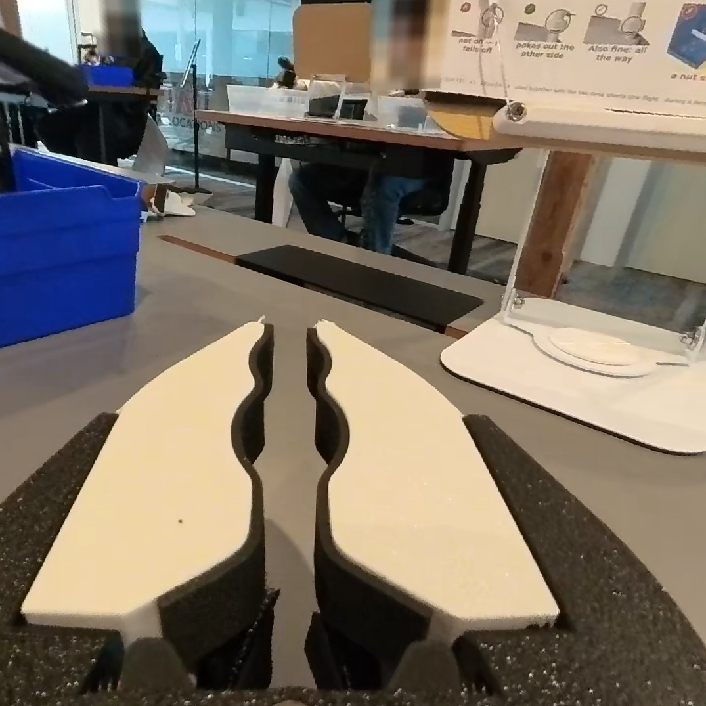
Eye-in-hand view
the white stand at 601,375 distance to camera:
15.9 inches
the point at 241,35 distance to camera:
193.7 inches
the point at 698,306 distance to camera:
121.0 inches
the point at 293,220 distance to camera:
145.9 inches
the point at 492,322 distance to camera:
18.9 inches
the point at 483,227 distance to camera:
162.0 inches
